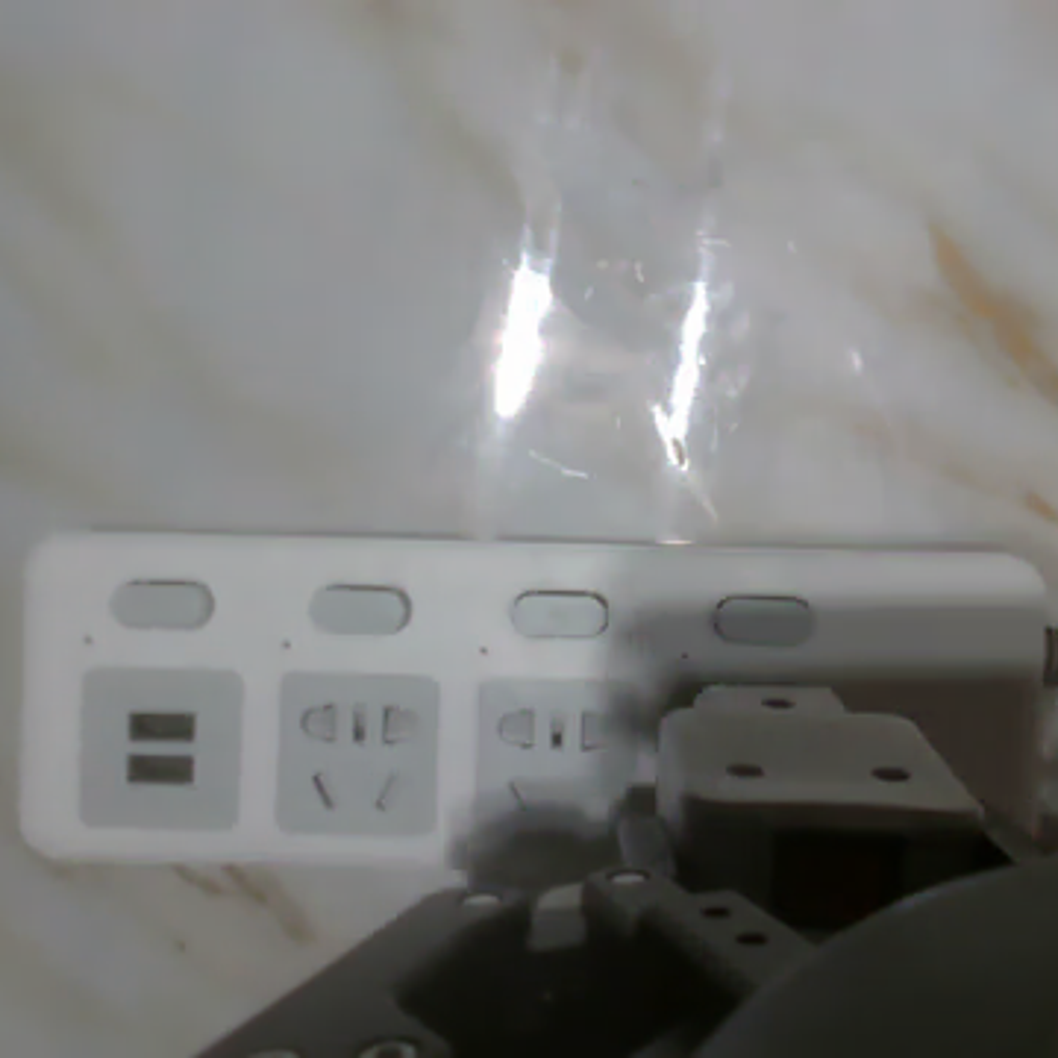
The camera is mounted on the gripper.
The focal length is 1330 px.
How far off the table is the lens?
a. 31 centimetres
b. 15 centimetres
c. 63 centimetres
a. 31 centimetres
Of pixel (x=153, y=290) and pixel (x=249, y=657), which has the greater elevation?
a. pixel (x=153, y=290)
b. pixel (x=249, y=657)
b. pixel (x=249, y=657)
